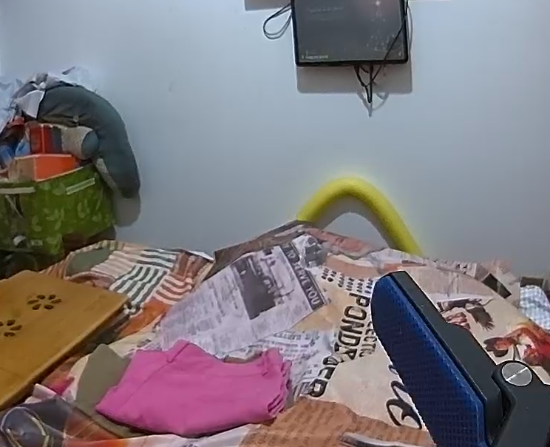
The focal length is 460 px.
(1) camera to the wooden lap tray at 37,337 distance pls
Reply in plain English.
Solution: The estimated depth of the wooden lap tray at 37,337 from the camera is 31.0 in.
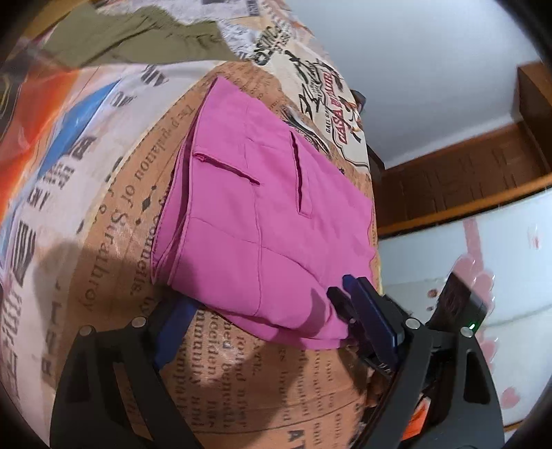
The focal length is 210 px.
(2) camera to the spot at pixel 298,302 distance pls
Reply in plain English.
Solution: The estimated depth of the spot at pixel 298,302 from the camera is 5.3 in.
